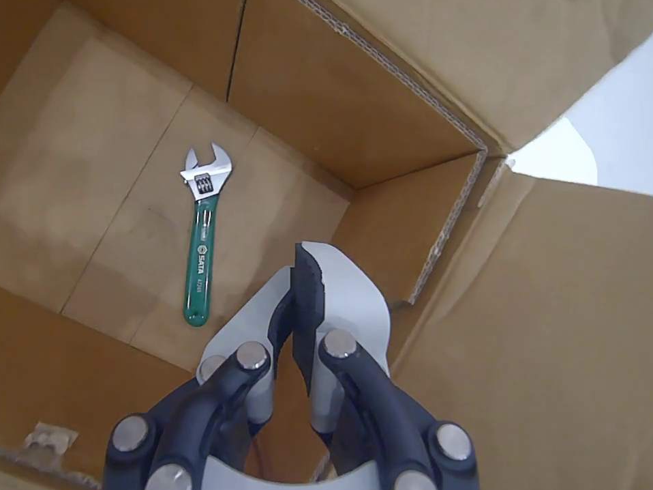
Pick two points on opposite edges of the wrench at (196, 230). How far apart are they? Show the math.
Actual span ≈ 12.6 cm
Opposite edges: (184, 311), (206, 165)
Span in the image = √((206 - 184)² + (311 - 165)²) = 148 px
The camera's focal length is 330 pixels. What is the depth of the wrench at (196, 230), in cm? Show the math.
Distance from the camera = focal length · actual span / span in the image = 330 · 12.6 / 148 = 28.1 cm
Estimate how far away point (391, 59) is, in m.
0.15
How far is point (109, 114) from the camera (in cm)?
25.8
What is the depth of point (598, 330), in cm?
11.9
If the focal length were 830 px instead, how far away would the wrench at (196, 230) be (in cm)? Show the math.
Distance from the camera = focal length · actual span / span in the image = 830 · 12.6 / 148 = 70.7 cm
